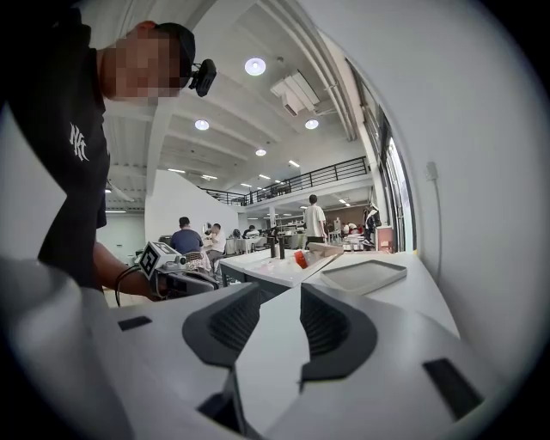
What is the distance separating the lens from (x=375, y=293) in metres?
0.39

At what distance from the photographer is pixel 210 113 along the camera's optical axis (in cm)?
374.2

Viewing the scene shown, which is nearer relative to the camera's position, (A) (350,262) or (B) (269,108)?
(A) (350,262)

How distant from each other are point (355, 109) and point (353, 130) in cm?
131.2

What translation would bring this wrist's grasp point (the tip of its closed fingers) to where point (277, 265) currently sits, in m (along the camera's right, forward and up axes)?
(0.009, 0.799, -0.286)

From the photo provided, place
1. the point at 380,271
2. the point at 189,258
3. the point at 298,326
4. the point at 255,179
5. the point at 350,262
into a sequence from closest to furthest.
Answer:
the point at 298,326
the point at 380,271
the point at 350,262
the point at 189,258
the point at 255,179

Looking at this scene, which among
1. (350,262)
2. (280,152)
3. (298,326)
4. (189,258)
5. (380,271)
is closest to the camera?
(298,326)

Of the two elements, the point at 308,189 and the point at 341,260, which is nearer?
the point at 341,260

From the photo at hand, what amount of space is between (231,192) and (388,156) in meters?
6.99

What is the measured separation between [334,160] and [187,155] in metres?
6.93

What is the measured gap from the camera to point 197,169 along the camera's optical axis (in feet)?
18.72

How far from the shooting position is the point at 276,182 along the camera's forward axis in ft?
23.69

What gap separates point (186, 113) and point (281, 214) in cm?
654.4

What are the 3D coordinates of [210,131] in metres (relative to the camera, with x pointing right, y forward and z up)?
(-2.760, 4.488, 3.661)

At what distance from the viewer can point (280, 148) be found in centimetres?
620.8

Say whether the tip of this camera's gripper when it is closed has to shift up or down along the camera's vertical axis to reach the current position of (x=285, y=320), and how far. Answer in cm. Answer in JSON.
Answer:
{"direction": "down", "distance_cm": 26.3}

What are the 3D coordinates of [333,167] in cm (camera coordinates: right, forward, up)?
(258.9, 539.1, 237.0)

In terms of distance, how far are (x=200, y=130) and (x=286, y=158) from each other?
4.12 m

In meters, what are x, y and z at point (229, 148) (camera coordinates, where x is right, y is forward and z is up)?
(-2.355, 5.708, 3.497)

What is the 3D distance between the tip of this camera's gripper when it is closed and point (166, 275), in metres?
0.24

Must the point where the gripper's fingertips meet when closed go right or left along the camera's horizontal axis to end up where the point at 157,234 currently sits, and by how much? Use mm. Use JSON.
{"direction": "left", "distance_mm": 3735}

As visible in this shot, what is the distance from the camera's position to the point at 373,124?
2.74 m

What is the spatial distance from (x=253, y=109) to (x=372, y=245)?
631.8cm

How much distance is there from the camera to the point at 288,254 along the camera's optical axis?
3.819ft

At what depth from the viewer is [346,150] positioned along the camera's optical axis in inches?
195.49

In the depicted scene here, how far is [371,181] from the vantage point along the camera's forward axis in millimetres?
4371

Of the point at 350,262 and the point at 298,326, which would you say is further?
the point at 350,262
